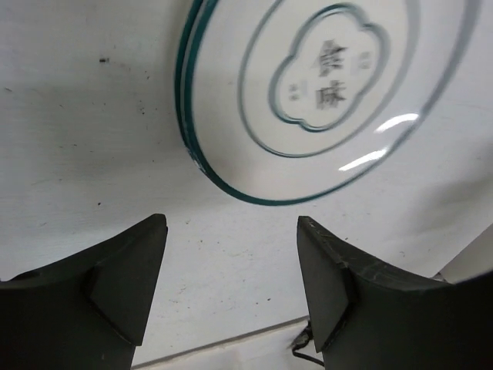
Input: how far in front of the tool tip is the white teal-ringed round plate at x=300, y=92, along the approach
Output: 0.093 m more.
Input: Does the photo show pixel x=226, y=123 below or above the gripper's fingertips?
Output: Pixel x=226, y=123 appears above the gripper's fingertips in the photo.
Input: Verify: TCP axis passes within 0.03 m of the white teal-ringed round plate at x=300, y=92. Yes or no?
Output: No
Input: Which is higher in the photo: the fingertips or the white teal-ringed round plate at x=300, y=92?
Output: The white teal-ringed round plate at x=300, y=92 is higher in the photo.
